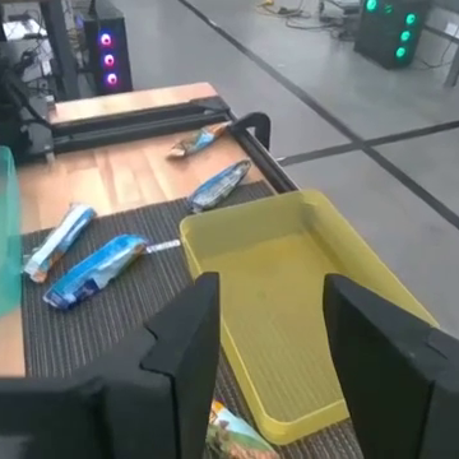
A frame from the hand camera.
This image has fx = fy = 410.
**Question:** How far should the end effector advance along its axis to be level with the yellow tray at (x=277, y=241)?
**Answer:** The forward distance from the fingertips along the approach axis to the yellow tray is 15.9 inches.

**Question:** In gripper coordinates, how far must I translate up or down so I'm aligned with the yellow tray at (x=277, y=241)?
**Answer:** The up/down move of the end effector in its own frame that lines it up with the yellow tray at (x=277, y=241) is 6.0 inches down.

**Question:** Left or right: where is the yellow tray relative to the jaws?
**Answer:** The yellow tray lies to the gripper's right.

